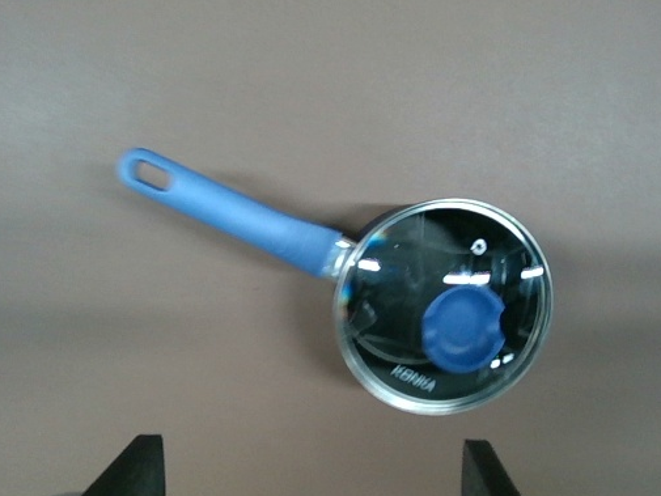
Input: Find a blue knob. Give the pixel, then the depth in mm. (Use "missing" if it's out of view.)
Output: (461,329), 341mm
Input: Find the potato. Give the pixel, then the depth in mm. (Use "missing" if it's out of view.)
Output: missing
